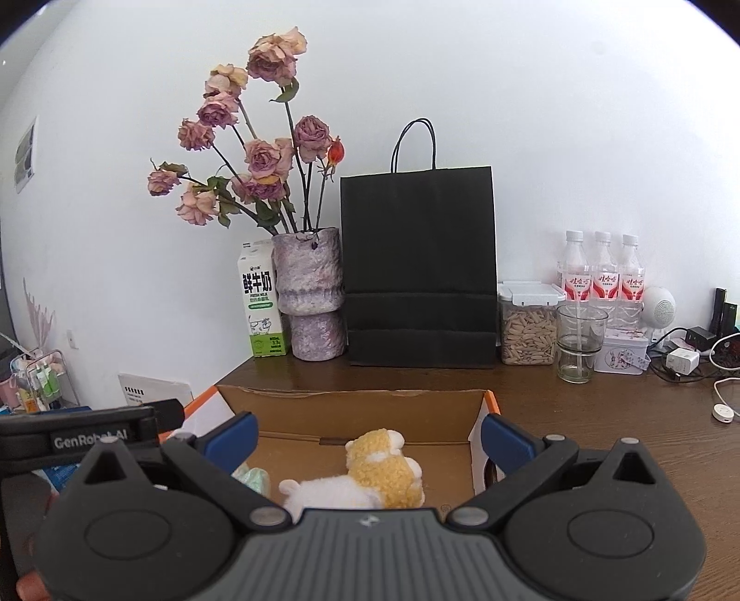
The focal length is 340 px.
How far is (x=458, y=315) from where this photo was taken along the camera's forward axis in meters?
0.539

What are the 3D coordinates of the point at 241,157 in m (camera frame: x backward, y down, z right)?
(-0.655, -0.393, -0.288)

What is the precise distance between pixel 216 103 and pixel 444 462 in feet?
1.810

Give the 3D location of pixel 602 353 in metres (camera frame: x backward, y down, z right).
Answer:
(-0.471, 0.032, 0.380)

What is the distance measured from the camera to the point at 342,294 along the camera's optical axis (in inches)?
24.56

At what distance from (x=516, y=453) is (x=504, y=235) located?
565mm

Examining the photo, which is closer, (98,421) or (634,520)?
(634,520)

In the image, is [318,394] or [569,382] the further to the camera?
[569,382]

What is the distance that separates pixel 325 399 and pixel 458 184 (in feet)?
1.204

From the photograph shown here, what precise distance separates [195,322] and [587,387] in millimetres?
900

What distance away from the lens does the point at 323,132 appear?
445mm

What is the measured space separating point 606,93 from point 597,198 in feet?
0.756

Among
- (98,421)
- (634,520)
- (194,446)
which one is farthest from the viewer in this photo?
(98,421)

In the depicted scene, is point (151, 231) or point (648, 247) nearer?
point (648, 247)

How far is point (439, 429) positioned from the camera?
36.7cm

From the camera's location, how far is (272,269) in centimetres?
63.3

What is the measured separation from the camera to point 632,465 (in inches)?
2.61

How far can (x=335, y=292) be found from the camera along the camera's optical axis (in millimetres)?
607

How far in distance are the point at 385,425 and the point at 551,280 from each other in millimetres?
432

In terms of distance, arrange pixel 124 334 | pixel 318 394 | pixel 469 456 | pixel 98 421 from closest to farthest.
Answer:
pixel 98 421 < pixel 469 456 < pixel 318 394 < pixel 124 334

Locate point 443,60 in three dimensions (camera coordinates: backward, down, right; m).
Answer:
(-0.489, -0.520, 0.138)

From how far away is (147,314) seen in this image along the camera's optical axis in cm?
88.8

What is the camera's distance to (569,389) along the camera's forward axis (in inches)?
17.83
